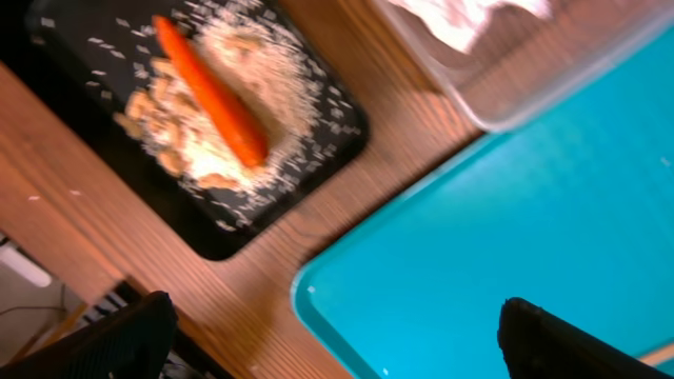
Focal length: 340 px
How far should the end effector advance along its axis to be level with the carrot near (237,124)? -> about 7.2 inches
How far is the black tray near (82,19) from the end effector fingertips? -> about 12.7 inches
Before approaching the carrot, how far must I move horizontally and vertically to be lined up? -> left 3.0 inches; up 0.1 inches
